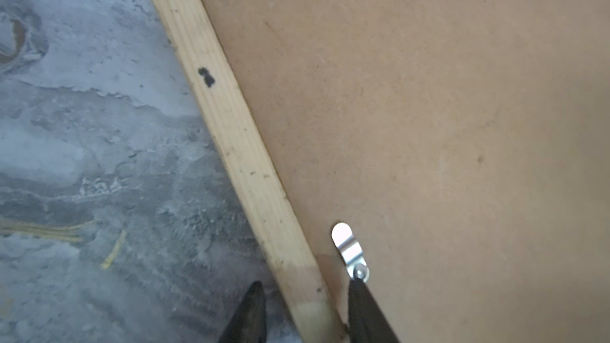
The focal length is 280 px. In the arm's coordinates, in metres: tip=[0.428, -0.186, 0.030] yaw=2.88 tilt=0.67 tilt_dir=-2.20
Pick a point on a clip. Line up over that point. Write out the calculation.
Clip: pixel (350, 251)
Spot straight below the gripper: (303, 298)
Gap right in the picture ≈ 0.020 m
Gap up in the picture ≈ 0.011 m
Picture right, in the arm's axes = (cos(yaw), sin(yaw)) = (cos(2.88), sin(2.88)) = (-0.966, 0.259)
Picture up, in the arm's axes = (-sin(yaw), cos(yaw)) = (-0.259, -0.966)
Move = gap right · picture right + gap up · picture up = 0.020 · (-0.966, 0.259) + 0.011 · (-0.259, -0.966) = (-0.022, -0.005) m
Target = tip + move = (0.428, -0.186) + (-0.022, -0.005) = (0.406, -0.191) m
Distance to move = √((-0.022)² + (-0.005)²) = 0.023 m
Lined up to begin with (within 0.02 m)? 0.023 ≥ 0.02, so no
